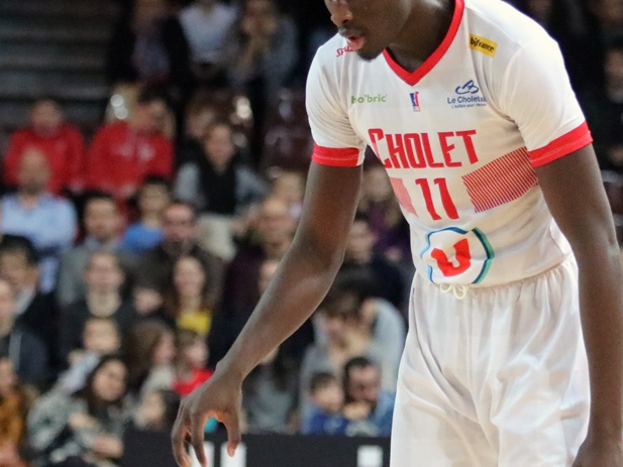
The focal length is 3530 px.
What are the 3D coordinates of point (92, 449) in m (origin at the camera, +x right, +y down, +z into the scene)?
(-1.20, 1.18, 19.41)

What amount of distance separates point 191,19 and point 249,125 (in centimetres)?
183

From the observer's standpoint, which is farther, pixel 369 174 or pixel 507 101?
pixel 369 174

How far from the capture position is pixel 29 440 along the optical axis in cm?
1963

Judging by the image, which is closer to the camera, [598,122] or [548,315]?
[548,315]

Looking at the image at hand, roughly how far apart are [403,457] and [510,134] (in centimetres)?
91

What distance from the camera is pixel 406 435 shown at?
9.35 meters

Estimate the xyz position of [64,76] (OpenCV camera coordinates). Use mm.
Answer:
(-2179, -1390, 31247)

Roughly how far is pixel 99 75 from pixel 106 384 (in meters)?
11.9

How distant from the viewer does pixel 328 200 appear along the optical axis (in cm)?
993

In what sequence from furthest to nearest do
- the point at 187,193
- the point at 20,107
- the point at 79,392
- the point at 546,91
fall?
the point at 20,107, the point at 187,193, the point at 79,392, the point at 546,91

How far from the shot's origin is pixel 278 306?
31.8ft

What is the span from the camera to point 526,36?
9.12m

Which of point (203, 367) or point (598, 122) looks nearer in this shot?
point (203, 367)

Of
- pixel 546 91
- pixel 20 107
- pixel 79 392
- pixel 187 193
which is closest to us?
pixel 546 91

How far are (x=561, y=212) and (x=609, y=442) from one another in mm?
655

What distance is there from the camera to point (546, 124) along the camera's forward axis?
887 cm

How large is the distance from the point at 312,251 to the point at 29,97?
2078 cm

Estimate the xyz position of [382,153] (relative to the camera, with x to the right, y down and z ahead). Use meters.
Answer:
(0.19, -0.22, 9.57)

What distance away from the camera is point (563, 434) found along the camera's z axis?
8.90 meters

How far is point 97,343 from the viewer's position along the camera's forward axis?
20.1m

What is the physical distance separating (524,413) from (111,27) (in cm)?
2194

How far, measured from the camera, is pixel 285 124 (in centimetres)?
2515
